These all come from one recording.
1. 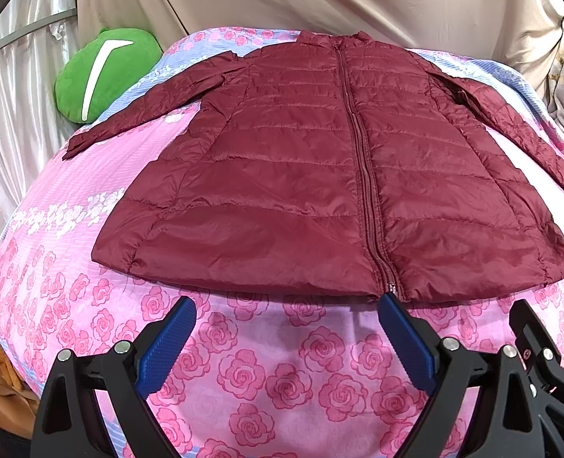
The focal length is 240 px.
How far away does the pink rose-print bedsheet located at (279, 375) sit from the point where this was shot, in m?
0.135 m
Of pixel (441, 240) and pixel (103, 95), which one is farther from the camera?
Pixel (103, 95)
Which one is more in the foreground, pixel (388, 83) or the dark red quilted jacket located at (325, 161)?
The dark red quilted jacket located at (325, 161)
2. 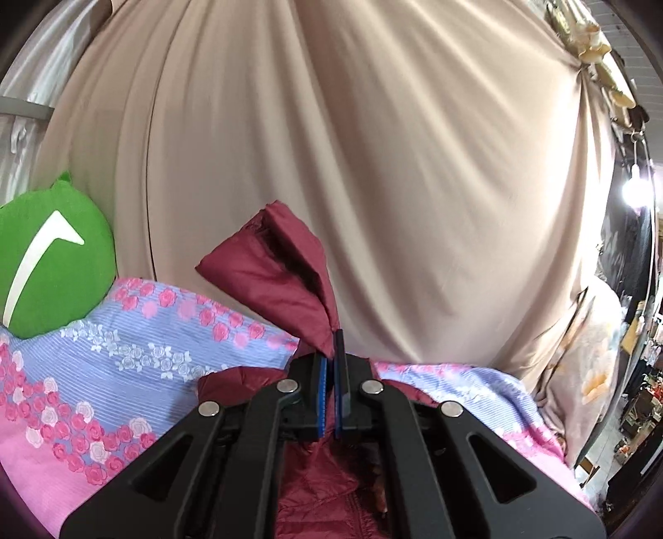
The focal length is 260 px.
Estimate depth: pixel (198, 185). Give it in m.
0.372 m
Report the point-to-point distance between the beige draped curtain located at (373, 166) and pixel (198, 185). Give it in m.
0.292 m
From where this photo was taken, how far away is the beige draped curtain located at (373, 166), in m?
0.378 m
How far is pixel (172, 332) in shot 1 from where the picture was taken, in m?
0.085 m
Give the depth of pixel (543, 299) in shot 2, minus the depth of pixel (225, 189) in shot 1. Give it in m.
0.382 m
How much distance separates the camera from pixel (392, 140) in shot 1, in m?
0.235 m
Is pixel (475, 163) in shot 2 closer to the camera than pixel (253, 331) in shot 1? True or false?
False
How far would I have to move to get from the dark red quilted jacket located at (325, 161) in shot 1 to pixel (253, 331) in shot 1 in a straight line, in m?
0.164 m
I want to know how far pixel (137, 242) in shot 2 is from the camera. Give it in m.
0.400 m
